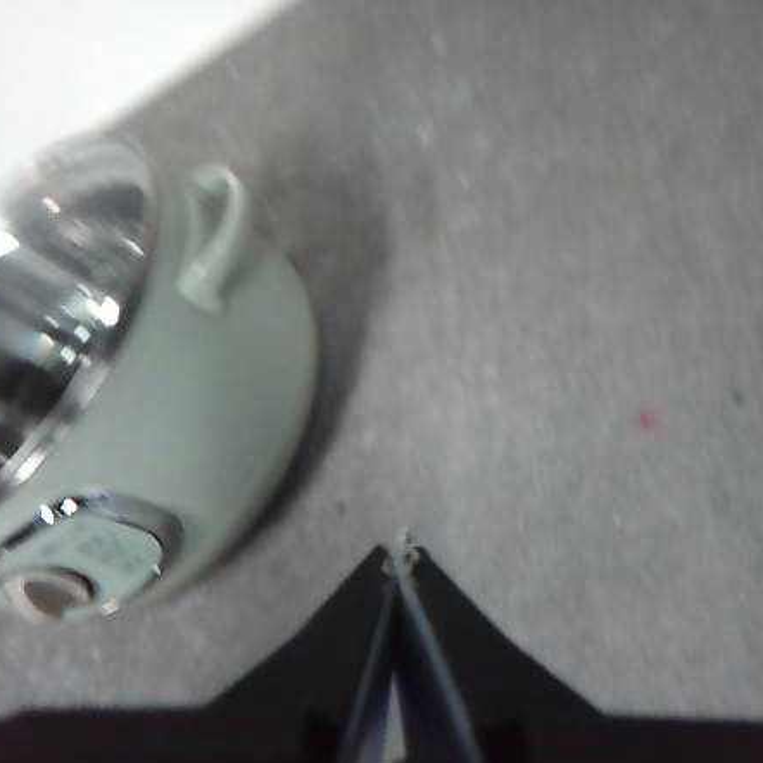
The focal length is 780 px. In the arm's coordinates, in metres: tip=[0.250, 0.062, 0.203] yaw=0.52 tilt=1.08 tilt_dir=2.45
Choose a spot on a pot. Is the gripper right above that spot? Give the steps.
Pot: at (168, 430)
Where the gripper would land: (703, 754)
Gap right in the image ≈ -0.183 m
Gap up in the image ≈ 0.138 m
Image right, in the arm's axes = (cos(yaw), sin(yaw)) = (cos(0.52), sin(0.52)) = (0.868, 0.497)
Image up, in the arm's axes = (-sin(yaw), cos(yaw)) = (-0.497, 0.868)
Move = gap right * image right + gap up * image up = -0.183 * (0.868, 0.497) + 0.138 * (-0.497, 0.868) = (-0.227, 0.029) m
Target = tip + move = (0.250, 0.062) + (-0.227, 0.029) = (0.023, 0.091) m
Distance to move = sqrt((-0.227)^2 + 0.029^2) = 0.229 m
Lined up (within 0.02 m)? 0.229 >= 0.02, so no
